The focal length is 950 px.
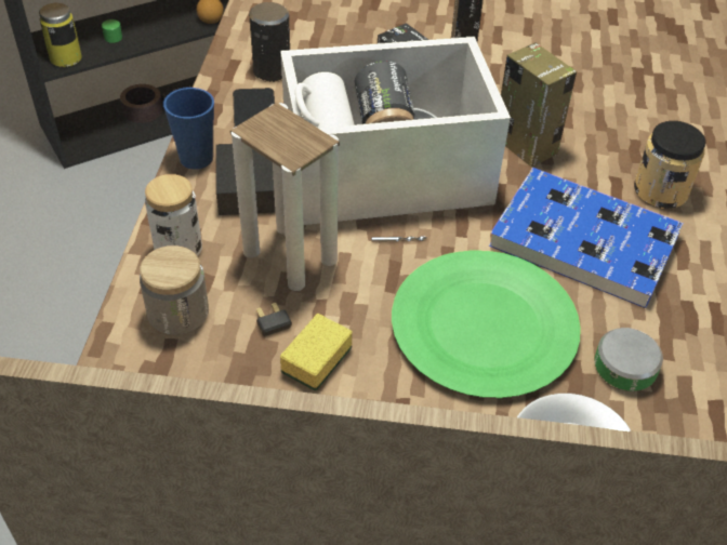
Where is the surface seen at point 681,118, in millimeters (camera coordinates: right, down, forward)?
(549, -267, 1619)

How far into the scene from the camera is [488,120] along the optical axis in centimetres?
133.2

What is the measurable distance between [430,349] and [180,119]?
51.0cm

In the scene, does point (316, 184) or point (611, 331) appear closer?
point (611, 331)

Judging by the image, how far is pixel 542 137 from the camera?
1484 mm

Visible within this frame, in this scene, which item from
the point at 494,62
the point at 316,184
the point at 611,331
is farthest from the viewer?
the point at 494,62

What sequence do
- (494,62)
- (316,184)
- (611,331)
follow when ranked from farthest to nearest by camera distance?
(494,62)
(316,184)
(611,331)

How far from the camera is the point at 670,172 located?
1406 mm

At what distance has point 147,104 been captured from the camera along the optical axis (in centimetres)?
247.3

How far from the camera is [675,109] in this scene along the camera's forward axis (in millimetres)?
1635

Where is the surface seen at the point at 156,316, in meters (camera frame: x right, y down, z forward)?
(-0.269, 0.057, 1.248)

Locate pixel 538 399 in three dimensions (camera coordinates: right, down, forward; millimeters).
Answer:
(222, 161, 1195)

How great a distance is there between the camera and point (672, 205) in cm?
145.5

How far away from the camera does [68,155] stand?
2.40 m

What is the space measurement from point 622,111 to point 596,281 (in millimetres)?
424

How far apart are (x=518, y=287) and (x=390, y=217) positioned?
9.02 inches

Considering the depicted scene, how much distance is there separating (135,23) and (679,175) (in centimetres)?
147.3

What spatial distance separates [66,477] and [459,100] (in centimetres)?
86.3

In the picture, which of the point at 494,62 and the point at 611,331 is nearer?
the point at 611,331

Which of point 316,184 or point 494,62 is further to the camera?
point 494,62

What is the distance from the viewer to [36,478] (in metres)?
1.01

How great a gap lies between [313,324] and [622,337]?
0.41 metres

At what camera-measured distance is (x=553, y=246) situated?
1365mm
